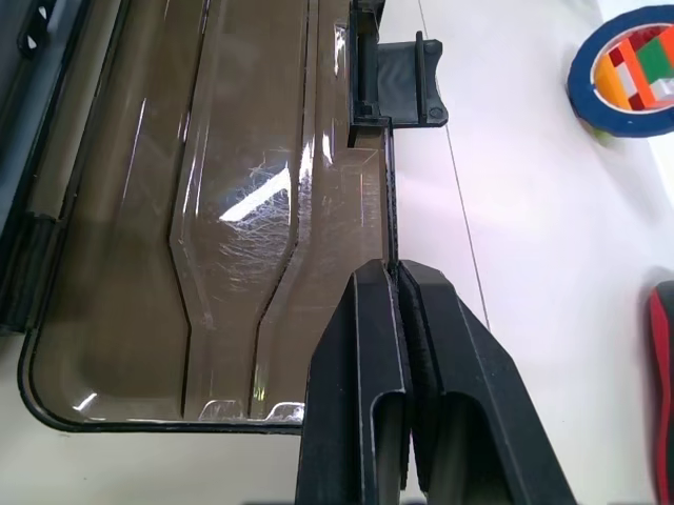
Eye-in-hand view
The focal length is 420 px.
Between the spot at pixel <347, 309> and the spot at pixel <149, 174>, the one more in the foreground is the spot at pixel <347, 309>.
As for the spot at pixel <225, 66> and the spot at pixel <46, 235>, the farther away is the spot at pixel <225, 66>.
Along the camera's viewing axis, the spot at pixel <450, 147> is 0.267 metres out.
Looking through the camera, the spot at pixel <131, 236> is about 0.121 metres away.
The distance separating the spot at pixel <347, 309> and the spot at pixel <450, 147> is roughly 0.222 metres.
